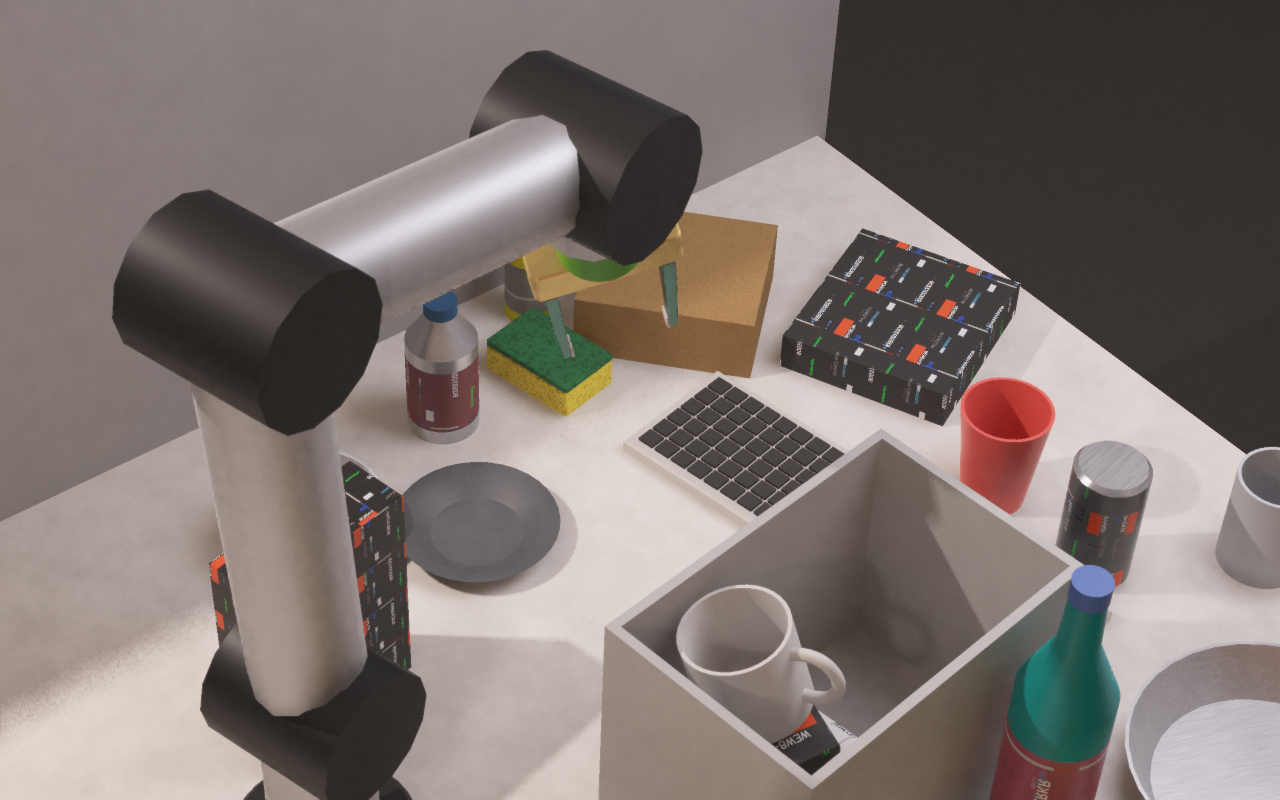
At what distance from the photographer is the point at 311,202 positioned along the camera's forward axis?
83.77 inches

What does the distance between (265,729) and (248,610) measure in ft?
0.395

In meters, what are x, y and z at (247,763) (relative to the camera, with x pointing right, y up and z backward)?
(-0.308, -0.285, -1.925)

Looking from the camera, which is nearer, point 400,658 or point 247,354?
point 247,354

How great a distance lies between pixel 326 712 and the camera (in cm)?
167.5

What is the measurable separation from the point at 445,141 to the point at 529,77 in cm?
58.3

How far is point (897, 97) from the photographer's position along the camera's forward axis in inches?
145.73

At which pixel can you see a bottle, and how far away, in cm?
(442, 373), 213.5 cm

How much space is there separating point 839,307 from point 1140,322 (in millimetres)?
1164

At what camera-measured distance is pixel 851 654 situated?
6.644 feet

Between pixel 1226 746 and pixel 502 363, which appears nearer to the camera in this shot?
pixel 1226 746

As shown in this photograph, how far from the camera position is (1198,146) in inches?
143.20

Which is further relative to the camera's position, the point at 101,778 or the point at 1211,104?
the point at 1211,104

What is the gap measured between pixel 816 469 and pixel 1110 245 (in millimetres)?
1422

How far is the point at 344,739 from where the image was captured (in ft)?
5.489

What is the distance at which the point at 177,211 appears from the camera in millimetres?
1444

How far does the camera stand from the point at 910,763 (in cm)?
175.7

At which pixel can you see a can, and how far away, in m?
(1105, 506), 2.017 m

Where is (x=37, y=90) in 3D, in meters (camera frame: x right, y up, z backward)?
(-0.459, 0.236, -1.870)
